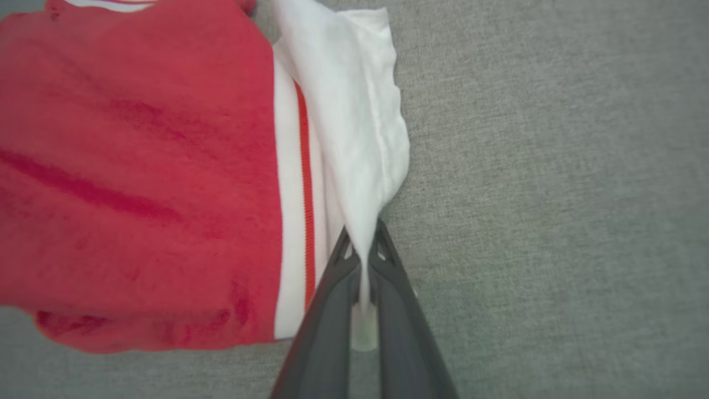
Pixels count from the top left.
Q: Estimate the camera's range to the surface at (441, 126). (in cm) Number only.
A: 11.7
Q: Please report the distance between the lens and the surface at (597, 287). (in cm) Number only.
A: 9.9
Q: If I'm looking through this camera, how far away is the surface at (524, 29) (cm)? Number only.
A: 11.8
Q: depth from camera for the surface at (596, 286)
(in cm) Number only.
A: 9.9
Q: distance the surface at (464, 377) and the surface at (441, 126)
(in cm) Number only.
A: 10.0
